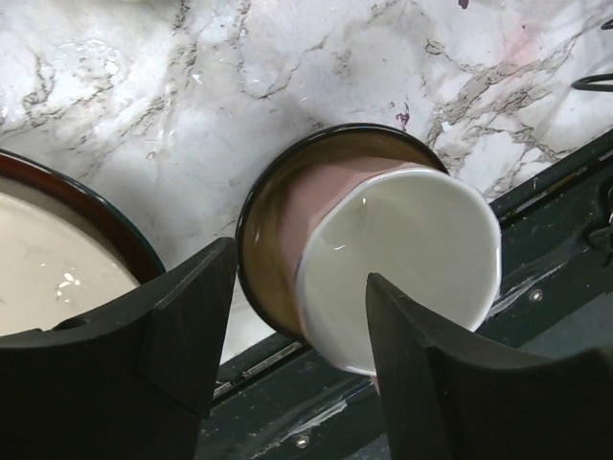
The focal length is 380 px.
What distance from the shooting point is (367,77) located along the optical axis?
23.3cm

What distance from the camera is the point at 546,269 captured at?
1.067ft

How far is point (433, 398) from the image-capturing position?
75 mm

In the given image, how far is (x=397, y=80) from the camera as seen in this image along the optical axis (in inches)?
9.38

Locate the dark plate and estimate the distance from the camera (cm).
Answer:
(105, 213), 18.4 cm

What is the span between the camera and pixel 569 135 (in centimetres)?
28.6

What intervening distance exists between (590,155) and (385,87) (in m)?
0.191

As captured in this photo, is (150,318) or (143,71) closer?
(150,318)

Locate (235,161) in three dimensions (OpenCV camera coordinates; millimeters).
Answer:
(-45, -45, 230)

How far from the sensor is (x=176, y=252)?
0.240 metres

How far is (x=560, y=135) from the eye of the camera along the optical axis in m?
0.284

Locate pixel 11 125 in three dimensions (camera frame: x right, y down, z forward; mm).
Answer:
(-156, -57, 195)

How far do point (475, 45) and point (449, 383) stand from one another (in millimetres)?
247

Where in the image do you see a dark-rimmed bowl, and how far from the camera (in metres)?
(268, 249), 0.192 metres

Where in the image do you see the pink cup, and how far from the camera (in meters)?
(402,258), 0.188 meters

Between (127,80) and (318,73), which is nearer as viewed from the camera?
(127,80)

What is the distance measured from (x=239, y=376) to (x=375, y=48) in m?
0.248

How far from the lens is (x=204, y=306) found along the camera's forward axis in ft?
0.380

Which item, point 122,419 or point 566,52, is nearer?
point 122,419

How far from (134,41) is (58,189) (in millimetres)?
87
